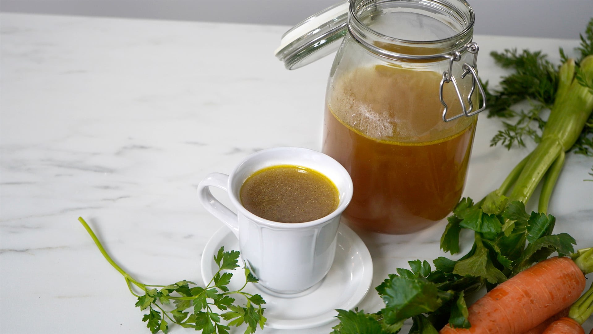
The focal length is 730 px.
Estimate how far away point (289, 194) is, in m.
0.568
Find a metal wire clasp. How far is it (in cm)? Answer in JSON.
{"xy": [465, 72], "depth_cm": 56.2}
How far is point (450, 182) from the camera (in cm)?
61.7
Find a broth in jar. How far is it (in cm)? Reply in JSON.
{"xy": [398, 146], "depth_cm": 57.9}
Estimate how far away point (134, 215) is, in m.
0.669
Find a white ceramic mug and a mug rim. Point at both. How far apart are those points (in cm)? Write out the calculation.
White ceramic mug: at (277, 239), depth ≈ 53.6 cm
Mug rim: at (291, 224), depth ≈ 51.8 cm
Difference across the image ≈ 1.7 cm
Depth difference = 53.6 - 51.8 = 1.8 cm
Total distance = sqrt(difference across the image^2 + depth difference^2) = sqrt(1.7^2 + 1.8^2) = 2.5 cm
